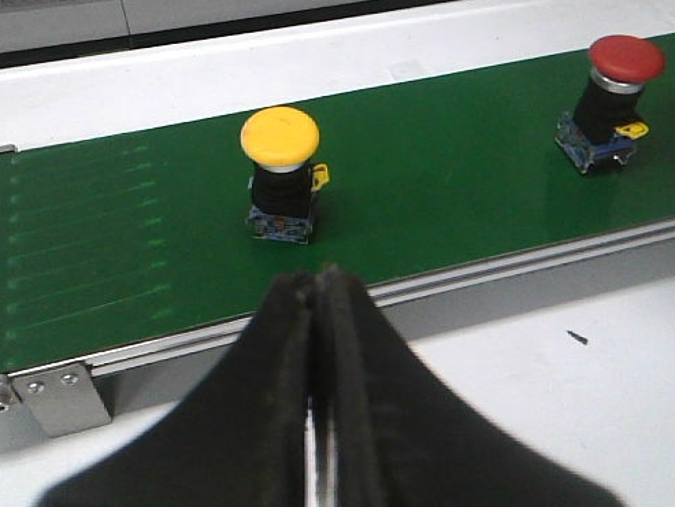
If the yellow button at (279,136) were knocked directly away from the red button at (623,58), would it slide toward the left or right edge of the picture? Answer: left
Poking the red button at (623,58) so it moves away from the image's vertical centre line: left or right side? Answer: left
